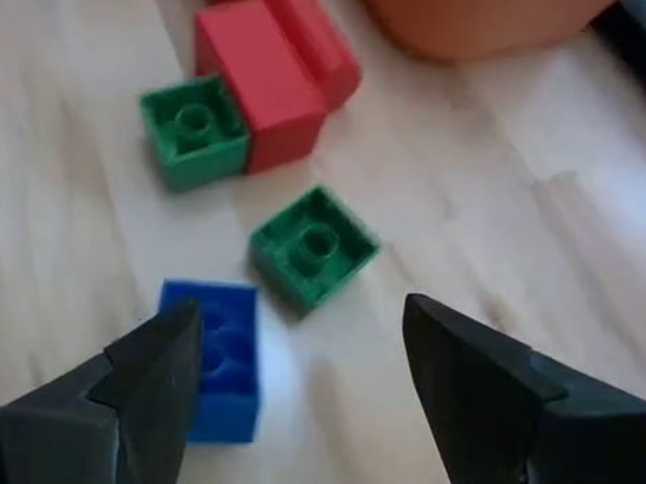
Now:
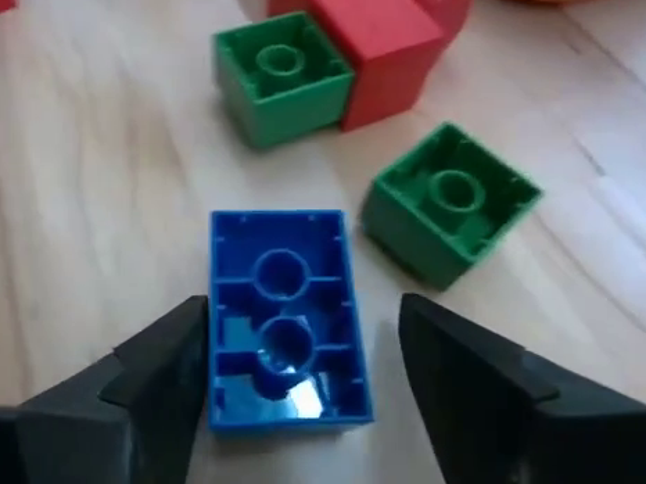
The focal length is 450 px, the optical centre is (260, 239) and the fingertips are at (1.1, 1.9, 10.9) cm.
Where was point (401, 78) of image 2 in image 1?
[293, 138]
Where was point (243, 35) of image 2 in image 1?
[165, 95]
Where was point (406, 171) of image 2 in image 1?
[281, 224]
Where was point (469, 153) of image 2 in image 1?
[332, 212]
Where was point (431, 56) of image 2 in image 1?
[318, 122]
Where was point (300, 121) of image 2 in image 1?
[209, 171]
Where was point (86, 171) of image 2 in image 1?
[31, 204]
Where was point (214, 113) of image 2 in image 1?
[141, 154]
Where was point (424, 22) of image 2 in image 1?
[311, 97]
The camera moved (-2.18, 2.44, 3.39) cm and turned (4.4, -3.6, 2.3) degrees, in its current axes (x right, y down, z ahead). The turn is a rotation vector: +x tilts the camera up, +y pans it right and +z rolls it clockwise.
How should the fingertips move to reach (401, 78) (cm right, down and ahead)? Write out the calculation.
In image 1: (293, 138)
Lens distortion: small
Without the rotation = (293, 138) rotated by (-4.4, 3.6, -2.3) degrees = (318, 171)
Shift in y = 171 - 78 = 93 px
Pixels from centre = 171 - 239 = -68 px
Depth = (focal length · move down - pixels from centre · move ahead) / shift = (450 · 2.44 - (-68) · 3.39) / 93 = (1098 - (-230.52)) / 93 = 1328.52 / 93 = 14.3 cm
Right of the camera = (x - centre x) · depth / focal length = (401 - 260) · 14.3 / 450 = 4.5 cm
Down from the camera = (y - centre y) · depth / focal length = (78 - 239) · 14.3 / 450 = -5.1 cm
From the fingertips = (right, down, depth) - fingertips = (4.5, -5.1, 14.3) - (1.1, 1.9, 10.9) = (3.4, -7.0, 3.4) cm
Would the fingertips close on that exact spot? no
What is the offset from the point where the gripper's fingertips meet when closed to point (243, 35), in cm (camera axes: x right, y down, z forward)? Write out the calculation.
In image 1: (165, 95)
Lens distortion: small
Without the rotation = (165, 95) rotated by (-4.4, 3.6, -2.3) degrees = (191, 137)
Shift in y = 137 - 35 = 102 px
Pixels from centre = 137 - 239 = -102 px
Depth = (focal length · move down - pixels from centre · move ahead) / shift = (450 · 2.44 - (-102) · 3.39) / 102 = (1098 - (-345.78)) / 102 = 1443.78 / 102 = 14.2 cm
Right of the camera = (x - centre x) · depth / focal length = (243 - 260) · 14.2 / 450 = -0.5 cm
Down from the camera = (y - centre y) · depth / focal length = (35 - 239) · 14.2 / 450 = -6.4 cm
From the fingertips = (right, down, depth) - fingertips = (-0.5, -6.4, 14.2) - (1.1, 1.9, 10.9) = (-1.6, -8.3, 3.3) cm
Would the fingertips close on that exact spot? no
